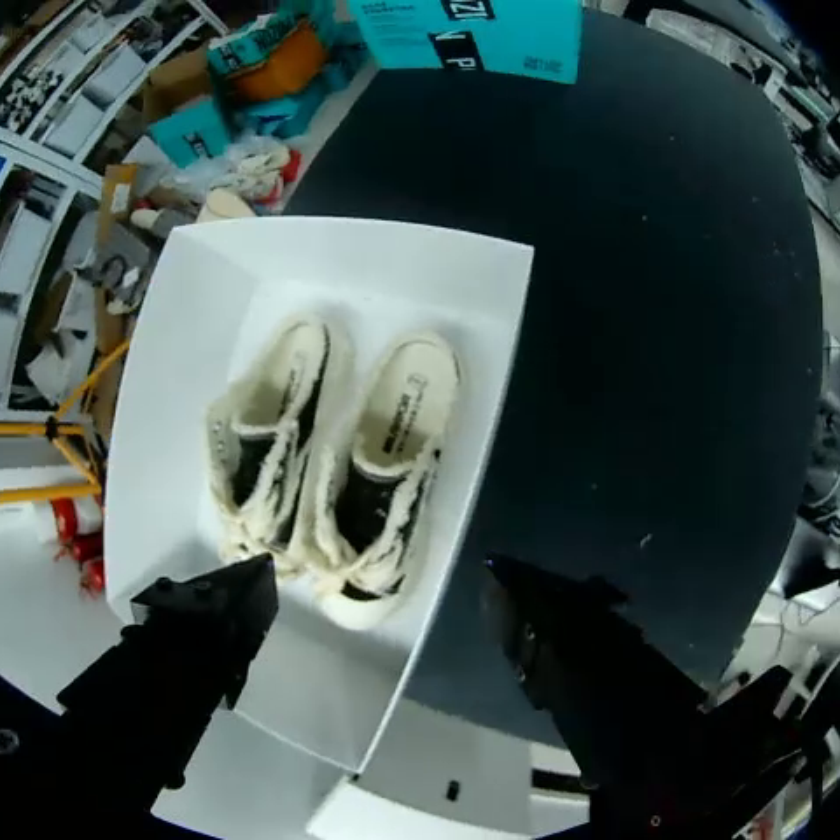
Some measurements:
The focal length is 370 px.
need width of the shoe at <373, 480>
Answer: 8.1 cm
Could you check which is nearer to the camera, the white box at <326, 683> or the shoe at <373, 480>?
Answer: the shoe
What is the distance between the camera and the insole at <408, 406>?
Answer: 29.9 cm
